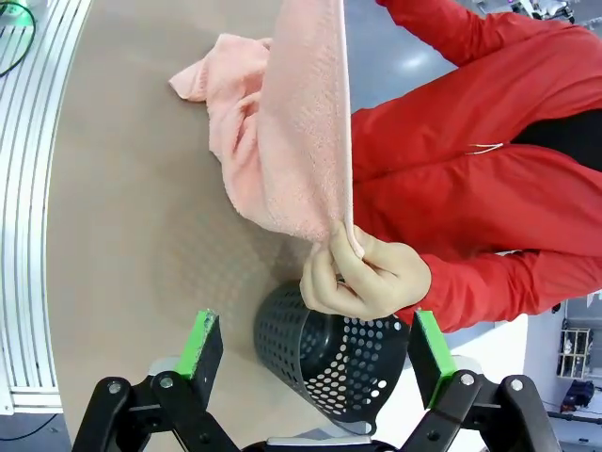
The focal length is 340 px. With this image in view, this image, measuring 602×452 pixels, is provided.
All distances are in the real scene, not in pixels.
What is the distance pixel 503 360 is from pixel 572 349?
5.205 metres

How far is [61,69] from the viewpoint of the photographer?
542 mm

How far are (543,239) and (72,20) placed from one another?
1058 millimetres

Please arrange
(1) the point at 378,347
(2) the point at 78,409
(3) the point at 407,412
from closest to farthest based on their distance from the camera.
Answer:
(2) the point at 78,409 → (1) the point at 378,347 → (3) the point at 407,412

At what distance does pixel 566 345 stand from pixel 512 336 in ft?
16.772

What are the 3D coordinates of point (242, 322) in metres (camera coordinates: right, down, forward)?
(-0.111, 0.167, 0.607)

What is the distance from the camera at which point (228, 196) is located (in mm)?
610

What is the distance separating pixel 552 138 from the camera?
42.8cm

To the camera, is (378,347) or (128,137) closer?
(128,137)

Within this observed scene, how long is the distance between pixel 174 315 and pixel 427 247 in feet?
1.609

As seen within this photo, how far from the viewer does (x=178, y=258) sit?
1.804 ft

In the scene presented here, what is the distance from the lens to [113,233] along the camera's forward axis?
0.490 meters

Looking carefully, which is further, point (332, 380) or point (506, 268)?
point (332, 380)

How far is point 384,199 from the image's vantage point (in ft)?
2.230

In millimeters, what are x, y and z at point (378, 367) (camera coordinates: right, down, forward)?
(143, 255, 595)

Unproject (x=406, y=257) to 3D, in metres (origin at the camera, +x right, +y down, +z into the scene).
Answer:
(0.105, 0.025, 0.330)

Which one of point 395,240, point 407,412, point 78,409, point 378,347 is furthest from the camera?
point 407,412

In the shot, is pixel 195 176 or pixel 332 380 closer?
pixel 195 176

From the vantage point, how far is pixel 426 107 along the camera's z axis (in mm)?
608

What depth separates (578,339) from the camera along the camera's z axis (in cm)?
427.7

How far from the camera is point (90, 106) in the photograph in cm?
47.1

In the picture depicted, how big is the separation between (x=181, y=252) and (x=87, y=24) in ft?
1.563

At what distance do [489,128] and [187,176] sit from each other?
533mm
